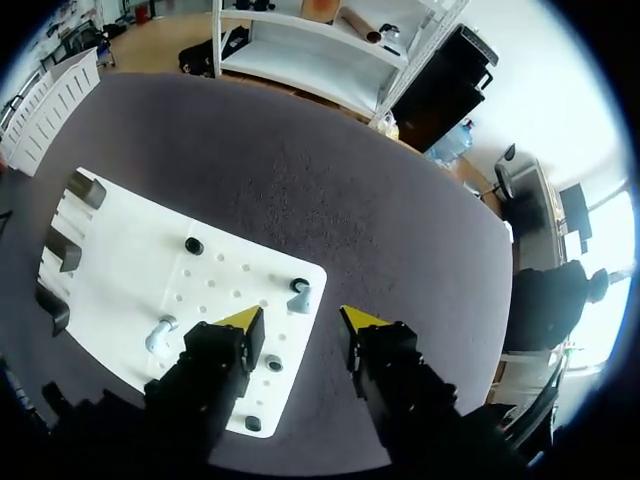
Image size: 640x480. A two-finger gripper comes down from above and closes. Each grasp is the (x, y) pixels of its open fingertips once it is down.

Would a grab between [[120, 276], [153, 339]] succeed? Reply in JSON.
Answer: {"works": false, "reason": "finger_hits_object"}

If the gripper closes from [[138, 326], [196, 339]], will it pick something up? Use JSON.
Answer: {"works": true}

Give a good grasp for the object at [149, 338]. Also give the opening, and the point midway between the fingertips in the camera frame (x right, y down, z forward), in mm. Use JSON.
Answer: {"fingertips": [[147, 327], [185, 335]], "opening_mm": 32, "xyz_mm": [-100, 69, 112]}

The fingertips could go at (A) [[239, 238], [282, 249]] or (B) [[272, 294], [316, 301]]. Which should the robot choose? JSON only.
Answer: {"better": "B", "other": "misses"}

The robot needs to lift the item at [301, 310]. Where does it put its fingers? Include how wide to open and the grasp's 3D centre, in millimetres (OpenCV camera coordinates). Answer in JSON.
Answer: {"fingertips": [[271, 294], [317, 301]], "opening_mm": 33, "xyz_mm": [-9, 46, 143]}

